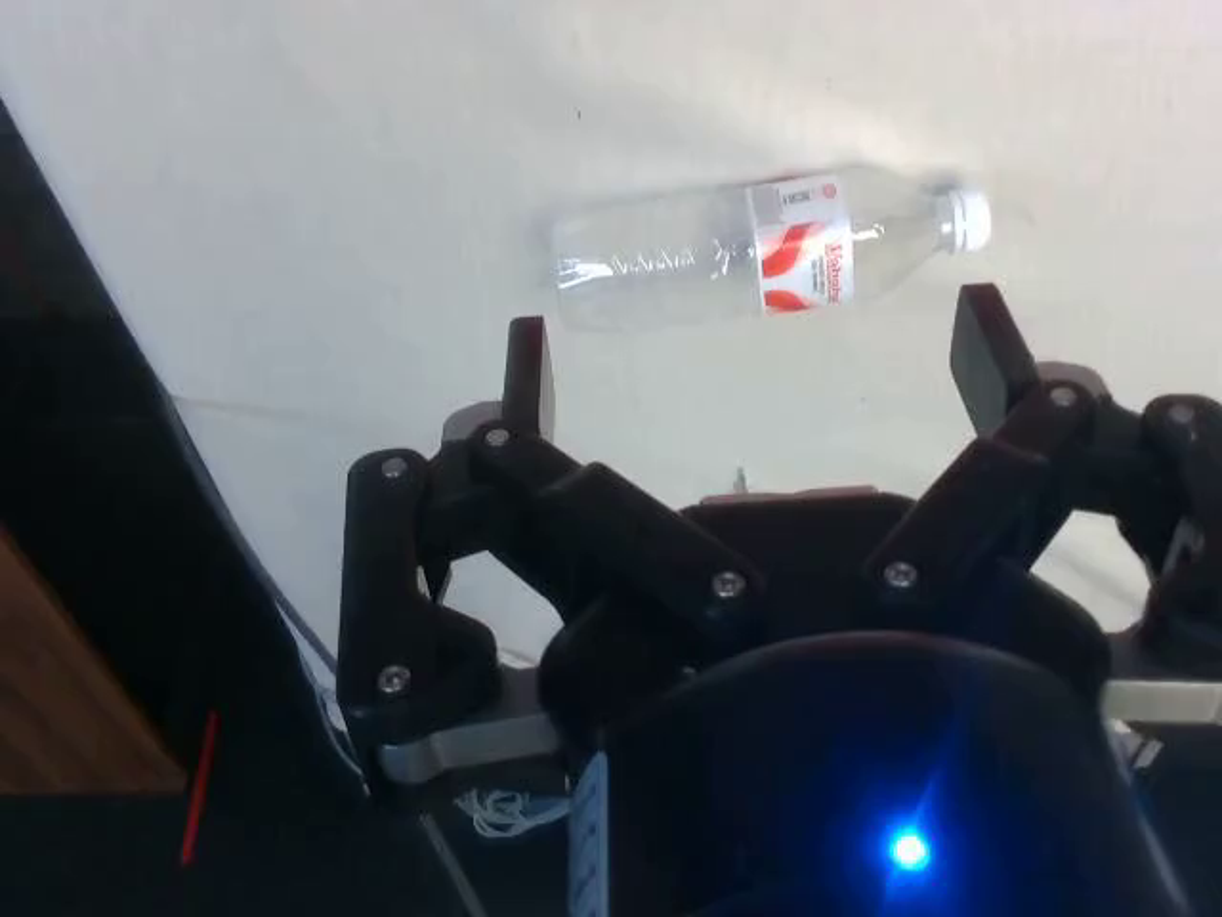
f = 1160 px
- What size is the bottle along its longest edge (cm)? Use a full sentence.
- The true length of the bottle, not its pixel size, is 23.3cm.
- For a two-finger grasp, how wide is the bottle (cm)? Use a full sentence.
- The physical width of the bottle comes out to 6.7cm.
- How far apart, point to point, are the bottle located at x=808, y=243 and the white cap located at x=969, y=205 (cm)? Use a full sentence.
- The distance of the bottle located at x=808, y=243 from the white cap located at x=969, y=205 is about 8.6cm.
